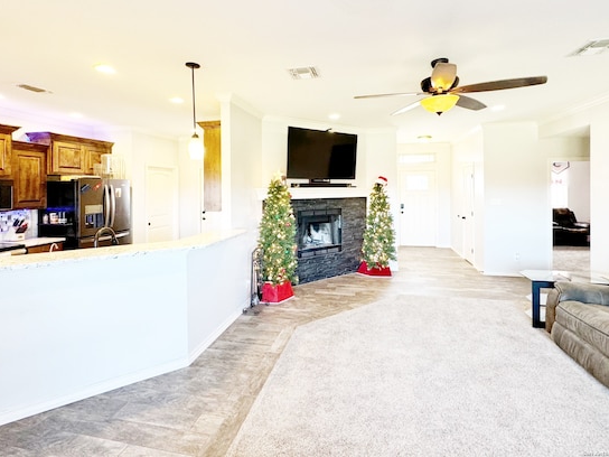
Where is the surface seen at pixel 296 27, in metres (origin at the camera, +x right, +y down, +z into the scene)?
(-0.06, -1.47, 2.64)

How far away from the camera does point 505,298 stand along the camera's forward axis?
4851mm

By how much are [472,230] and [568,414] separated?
204 inches

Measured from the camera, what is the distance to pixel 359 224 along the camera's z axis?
6634mm

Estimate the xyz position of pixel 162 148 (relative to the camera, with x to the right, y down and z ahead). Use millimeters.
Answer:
(-2748, -1559, 7092)

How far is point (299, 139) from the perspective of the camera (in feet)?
18.6

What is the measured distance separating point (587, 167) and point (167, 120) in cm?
1065

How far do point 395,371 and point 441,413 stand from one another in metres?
0.62

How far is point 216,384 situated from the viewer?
2.73 meters

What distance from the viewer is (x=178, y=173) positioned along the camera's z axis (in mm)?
7489

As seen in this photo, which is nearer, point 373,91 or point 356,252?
point 373,91

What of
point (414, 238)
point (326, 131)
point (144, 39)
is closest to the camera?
point (144, 39)

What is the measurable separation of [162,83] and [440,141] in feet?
21.6

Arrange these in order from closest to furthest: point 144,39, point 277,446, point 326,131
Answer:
point 277,446 < point 144,39 < point 326,131

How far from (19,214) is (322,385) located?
5.03 metres

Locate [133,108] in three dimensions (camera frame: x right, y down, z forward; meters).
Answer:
(-2.35, -1.66, 5.04)

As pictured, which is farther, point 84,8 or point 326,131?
point 326,131

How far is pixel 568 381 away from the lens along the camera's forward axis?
266 centimetres

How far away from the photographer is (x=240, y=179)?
15.5 feet

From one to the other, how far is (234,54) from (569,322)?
374 centimetres

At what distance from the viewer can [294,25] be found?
2607 millimetres

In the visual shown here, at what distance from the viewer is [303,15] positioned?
246cm
